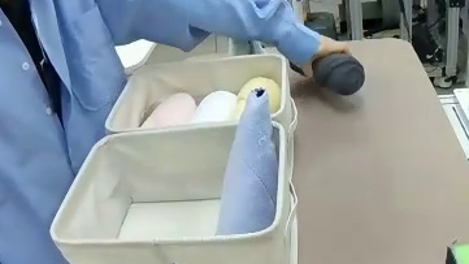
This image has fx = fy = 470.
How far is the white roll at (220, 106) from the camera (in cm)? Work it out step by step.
Real span: about 6.8 cm
Opposite edges: (198, 108), (235, 105)
Span in pixels = sqrt((235 - 198)^2 + (108 - 105)^2) = 37 px
Depth = focal length * real span / span in pixels = 470 * 6.8 / 37 = 86.4 cm
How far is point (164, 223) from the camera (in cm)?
70.3
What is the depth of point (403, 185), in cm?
71.5
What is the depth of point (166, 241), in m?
0.489
